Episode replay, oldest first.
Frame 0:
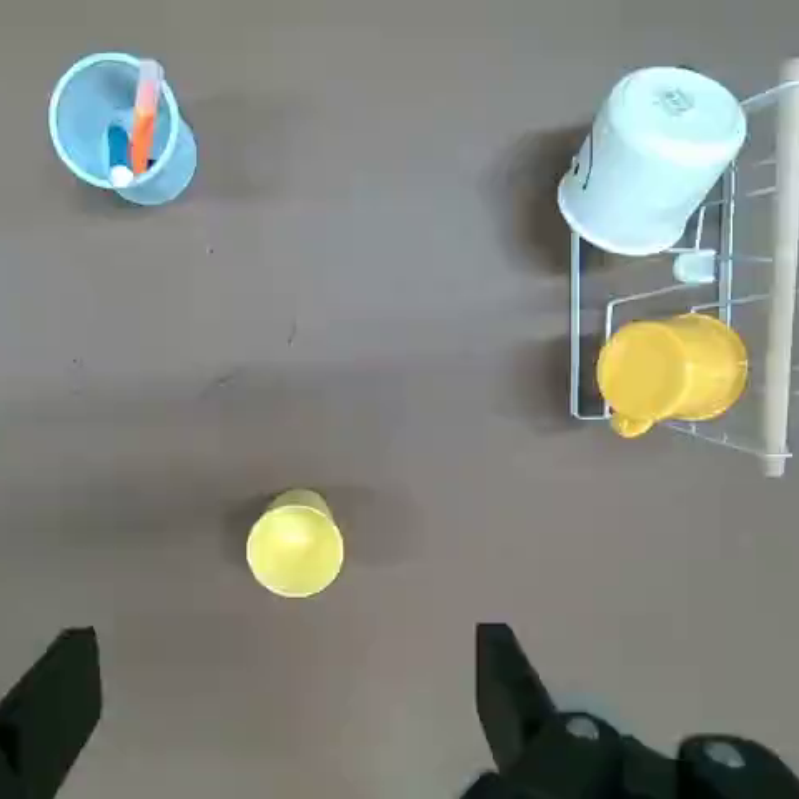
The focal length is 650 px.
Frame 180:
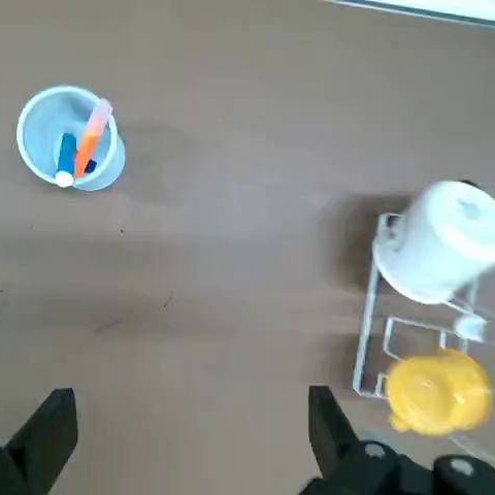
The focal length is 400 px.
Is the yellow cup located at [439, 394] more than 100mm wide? No
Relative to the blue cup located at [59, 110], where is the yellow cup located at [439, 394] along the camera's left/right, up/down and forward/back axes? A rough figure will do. 350mm to the right, then 264mm down, then 52mm back
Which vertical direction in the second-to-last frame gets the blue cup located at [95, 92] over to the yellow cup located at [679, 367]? Down
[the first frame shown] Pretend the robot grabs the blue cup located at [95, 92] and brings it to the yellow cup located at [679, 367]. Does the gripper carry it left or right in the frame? Right
